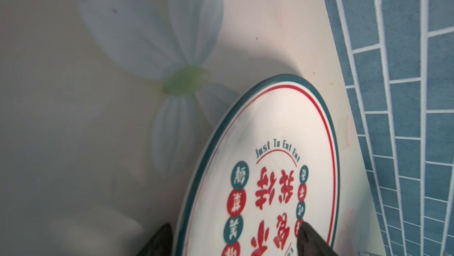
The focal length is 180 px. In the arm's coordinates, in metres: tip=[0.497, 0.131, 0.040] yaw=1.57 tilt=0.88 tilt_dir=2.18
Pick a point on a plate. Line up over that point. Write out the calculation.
Plate: pixel (265, 184)
Going straight down, the gripper lands at: (210, 219)
Error right in the picture ~ 0.056 m
Error up in the picture ~ 0.006 m
Picture right, in the arm's axes = (cos(yaw), sin(yaw)) = (cos(1.57), sin(1.57)) = (0.001, 1.000)
Picture up, in the arm's axes = (-sin(yaw), cos(yaw)) = (-1.000, 0.001)
Move = error right * picture right + error up * picture up = 0.056 * (0.001, 1.000) + 0.006 * (-1.000, 0.001) = (-0.006, 0.056) m
Goal = tip + move = (0.497, 0.131) + (-0.006, 0.056) = (0.491, 0.187) m
Distance to move = sqrt((-0.006)**2 + 0.056**2) = 0.056 m
Lined up before moving (within 0.02 m)? 0.056 >= 0.02, so no
